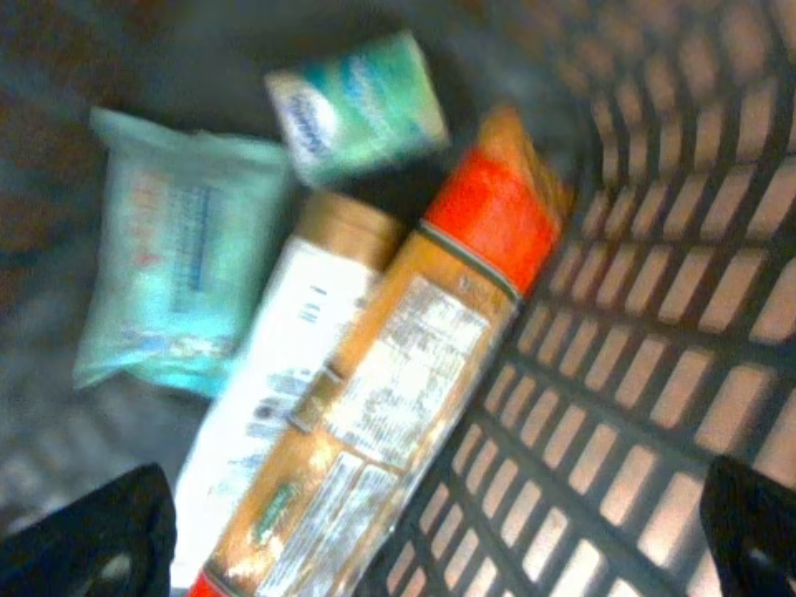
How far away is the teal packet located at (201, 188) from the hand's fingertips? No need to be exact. 21 cm.
